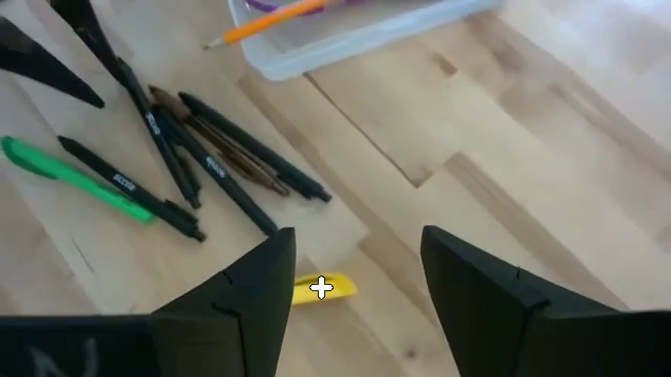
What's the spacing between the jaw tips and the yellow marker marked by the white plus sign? 0.127 m
